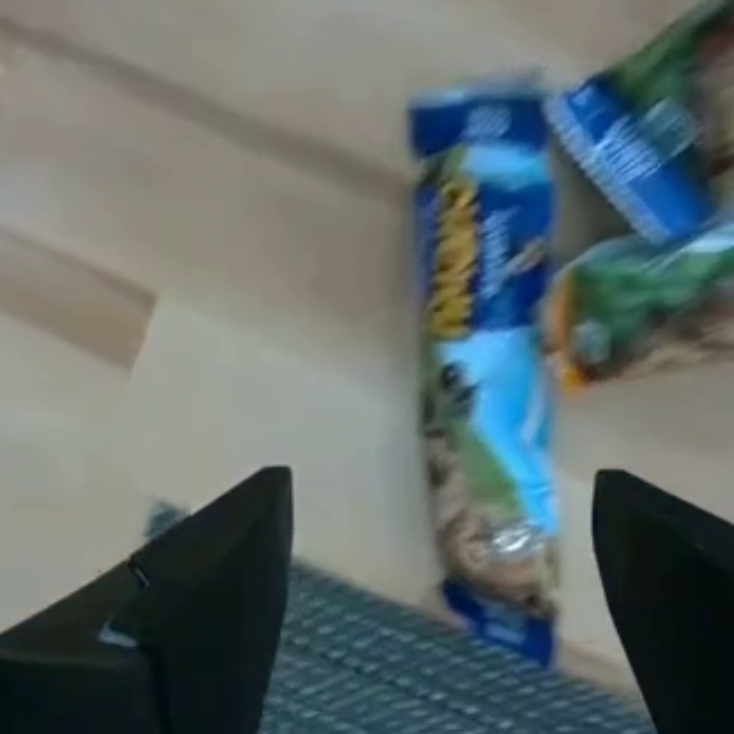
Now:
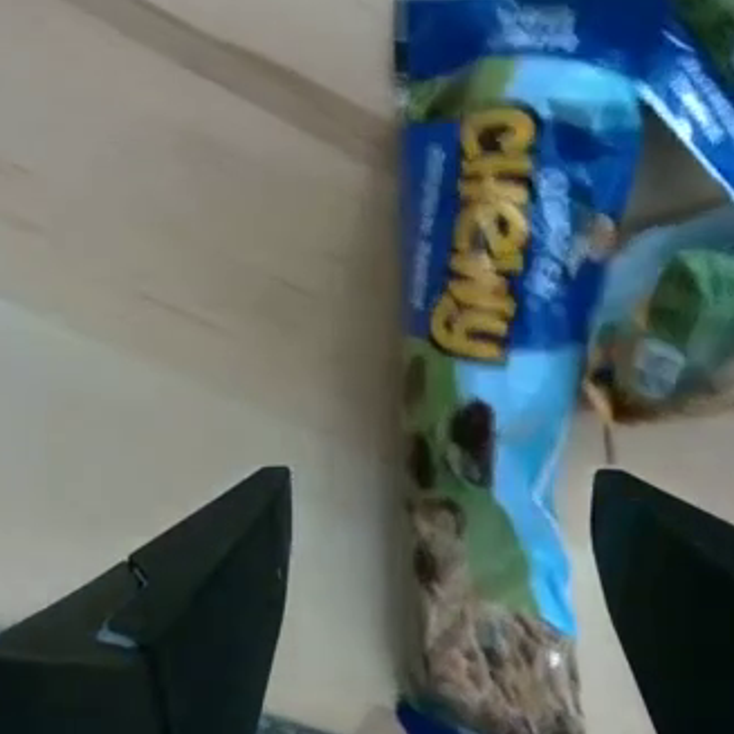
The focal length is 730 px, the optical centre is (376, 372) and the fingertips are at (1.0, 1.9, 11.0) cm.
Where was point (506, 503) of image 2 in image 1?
[485, 436]
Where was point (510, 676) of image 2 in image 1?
[501, 556]
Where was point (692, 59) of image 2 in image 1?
[613, 123]
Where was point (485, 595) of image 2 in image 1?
[478, 497]
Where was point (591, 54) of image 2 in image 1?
[514, 140]
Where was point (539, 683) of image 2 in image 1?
[523, 562]
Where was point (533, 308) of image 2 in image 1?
[481, 304]
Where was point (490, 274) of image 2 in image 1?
[457, 282]
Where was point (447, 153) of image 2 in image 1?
[432, 207]
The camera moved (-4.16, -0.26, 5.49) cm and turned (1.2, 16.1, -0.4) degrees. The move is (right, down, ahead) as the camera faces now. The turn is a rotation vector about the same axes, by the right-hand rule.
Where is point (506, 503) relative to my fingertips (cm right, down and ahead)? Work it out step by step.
In image 1: (485, 436)
Lens distortion: small
Without the rotation = (485, 436) rotated by (-1.2, -16.1, 0.4) degrees = (278, 451)
Disparity in x = 278 - 506 = -228 px
Pixels from centre = 278 - 376 = -98 px
Depth = (focal length · move right - pixels from centre · move ahead) / disparity = (730 · (-4.16) - (-98) · 5.49) / (-228) = (-3036.8 - (-538.02)) / (-228) = -2498.78 / (-228) = 11.0 cm
Right of the camera = (x - centre x) · depth / focal length = (506 - 376) · 11.0 / 730 = 2.0 cm
Down from the camera = (y - centre y) · depth / focal length = (503 - 372) · 11.0 / 730 = 2.0 cm
Offset = (right, down, depth) - fingertips = (2.0, 2.0, 11.0) - (1.0, 1.9, 11.0) = (1.0, 0.1, 0.0) cm
Would closing now pinch that exact spot? yes
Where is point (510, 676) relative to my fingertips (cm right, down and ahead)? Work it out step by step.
In image 1: (501, 556)
Lens distortion: small
Without the rotation = (501, 556) rotated by (-1.2, -16.1, 0.4) degrees = (293, 571)
Disparity in x = 293 - 510 = -217 px
Pixels from centre = 293 - 376 = -83 px
Depth = (focal length · move right - pixels from centre · move ahead) / disparity = (730 · (-4.16) - (-83) · 5.49) / (-217) = (-3036.8 - (-455.67)) / (-217) = -2581.13 / (-217) = 11.9 cm
Right of the camera = (x - centre x) · depth / focal length = (510 - 376) · 11.9 / 730 = 2.2 cm
Down from the camera = (y - centre y) · depth / focal length = (676 - 372) · 11.9 / 730 = 5.0 cm
Offset = (right, down, depth) - fingertips = (2.2, 5.0, 11.9) - (1.0, 1.9, 11.0) = (1.2, 3.1, 0.9) cm
Would closing now pinch that exact spot? no
